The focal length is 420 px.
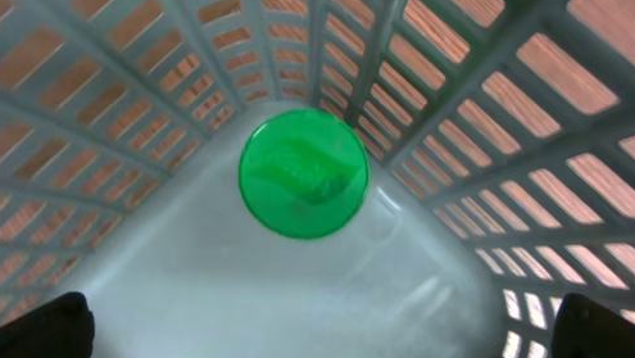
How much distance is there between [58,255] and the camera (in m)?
0.253

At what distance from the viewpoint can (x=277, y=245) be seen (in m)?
0.282

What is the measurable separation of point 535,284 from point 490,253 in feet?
0.098

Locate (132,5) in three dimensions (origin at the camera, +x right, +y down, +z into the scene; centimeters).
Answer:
(-7.1, -6.7, 15.6)

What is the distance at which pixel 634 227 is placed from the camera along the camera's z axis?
5.03 inches

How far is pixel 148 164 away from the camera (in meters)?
0.252

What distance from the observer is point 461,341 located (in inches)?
10.60

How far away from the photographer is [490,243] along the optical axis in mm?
230

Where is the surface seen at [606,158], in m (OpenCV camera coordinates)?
(0.079, -0.006, 0.116)

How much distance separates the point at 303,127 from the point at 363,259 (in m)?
0.110

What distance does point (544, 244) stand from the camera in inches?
7.14

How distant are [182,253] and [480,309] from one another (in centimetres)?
19.9

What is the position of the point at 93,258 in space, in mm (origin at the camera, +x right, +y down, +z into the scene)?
(-155, 55, 281)

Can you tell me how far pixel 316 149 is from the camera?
21.3 cm

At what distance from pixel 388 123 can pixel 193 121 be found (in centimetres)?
11.8

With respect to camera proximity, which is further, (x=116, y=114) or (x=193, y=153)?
(x=193, y=153)

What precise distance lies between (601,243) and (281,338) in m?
0.195

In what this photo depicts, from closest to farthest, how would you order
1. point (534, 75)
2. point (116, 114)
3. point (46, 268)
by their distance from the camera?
point (534, 75) → point (116, 114) → point (46, 268)

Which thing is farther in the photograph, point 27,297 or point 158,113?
point 27,297

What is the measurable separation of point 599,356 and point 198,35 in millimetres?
191

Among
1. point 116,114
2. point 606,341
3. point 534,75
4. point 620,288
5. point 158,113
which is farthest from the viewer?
point 158,113

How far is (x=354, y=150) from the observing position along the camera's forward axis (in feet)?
0.704

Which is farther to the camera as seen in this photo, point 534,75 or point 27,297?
point 27,297
